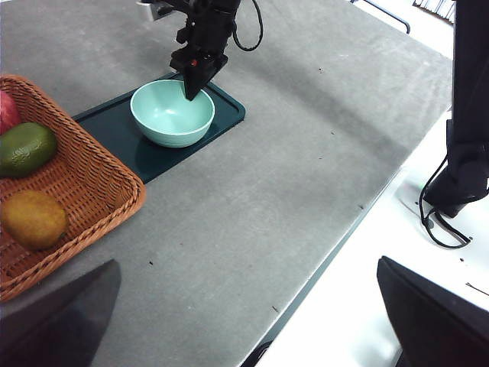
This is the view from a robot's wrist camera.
Looking at this frame, how far are the fingertips from the wicker basket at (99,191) (cm)? Format: JSON

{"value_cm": 37.5}

Tell me the sideways offset of the brownish-orange fruit relative to the end effector. (Unit: cm) Format: JSON Positive means right.

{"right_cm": -23.1}

How much reach is still needed along the approach axis to get level with the brownish-orange fruit (cm)? Format: JSON

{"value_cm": 22.6}

